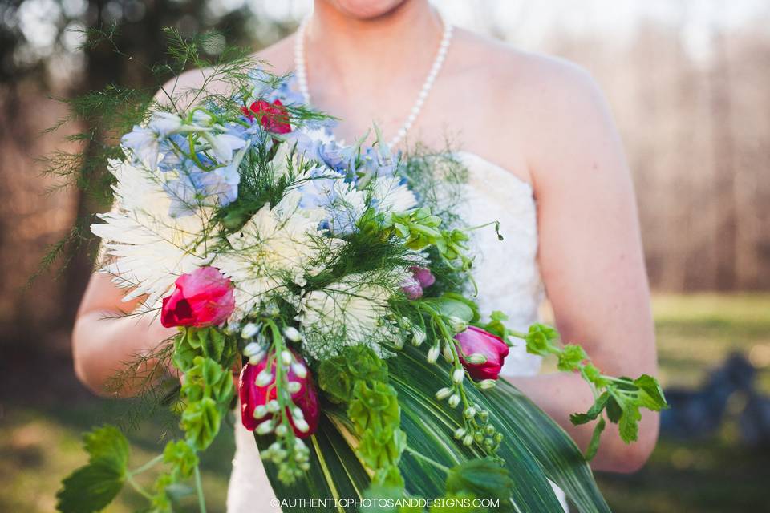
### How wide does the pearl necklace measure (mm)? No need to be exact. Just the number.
142

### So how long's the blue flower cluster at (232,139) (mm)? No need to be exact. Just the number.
177

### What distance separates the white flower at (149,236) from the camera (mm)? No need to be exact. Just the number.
745

